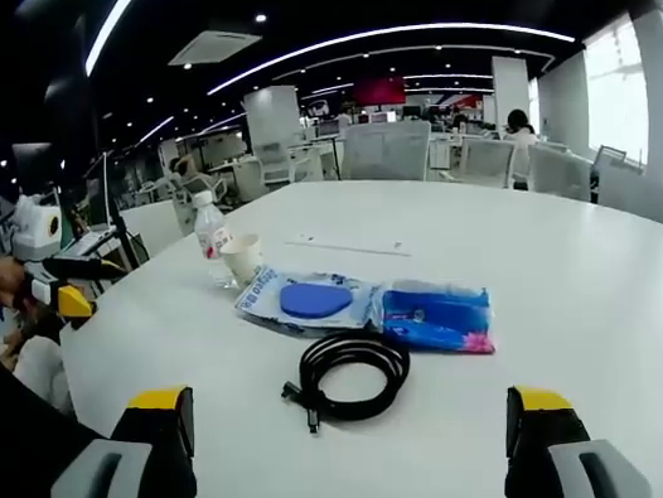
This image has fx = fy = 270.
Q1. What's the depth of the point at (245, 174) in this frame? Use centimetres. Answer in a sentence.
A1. The range from the camera to the point at (245, 174) is 413.0 centimetres.

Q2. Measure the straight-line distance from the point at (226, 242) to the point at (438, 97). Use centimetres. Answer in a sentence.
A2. Measured in 3D, the distance from the point at (226, 242) to the point at (438, 97) is 640.5 centimetres.

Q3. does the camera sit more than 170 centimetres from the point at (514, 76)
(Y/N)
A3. Y.

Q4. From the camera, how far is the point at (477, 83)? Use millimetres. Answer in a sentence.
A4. The point at (477, 83) has a depth from the camera of 4558 millimetres.

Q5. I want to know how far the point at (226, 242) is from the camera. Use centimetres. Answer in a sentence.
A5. From where the picture was taken, the point at (226, 242) is about 44.6 centimetres away.

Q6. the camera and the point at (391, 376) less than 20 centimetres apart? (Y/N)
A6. N.

